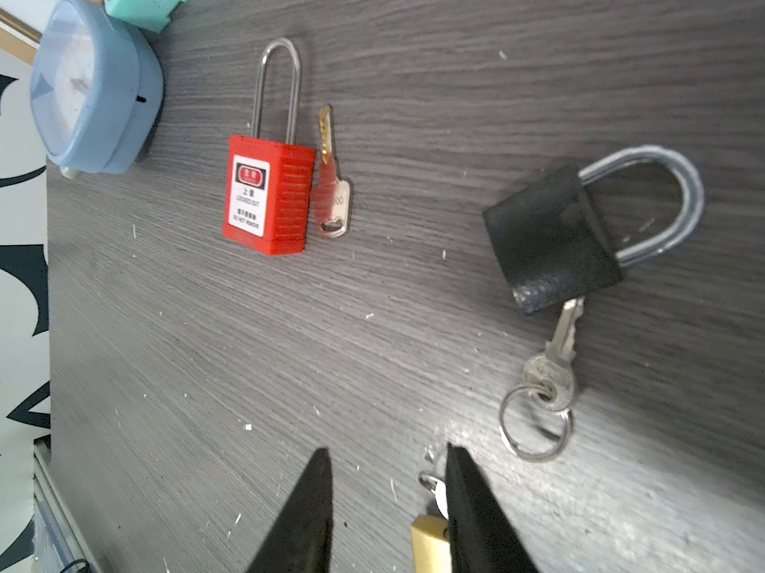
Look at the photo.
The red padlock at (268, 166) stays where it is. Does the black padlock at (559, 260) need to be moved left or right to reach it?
Left

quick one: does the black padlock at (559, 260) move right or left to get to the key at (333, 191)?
Left

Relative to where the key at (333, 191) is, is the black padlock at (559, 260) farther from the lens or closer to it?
Closer

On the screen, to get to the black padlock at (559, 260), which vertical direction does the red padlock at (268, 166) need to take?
Down

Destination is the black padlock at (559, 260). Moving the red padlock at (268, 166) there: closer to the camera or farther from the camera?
Closer

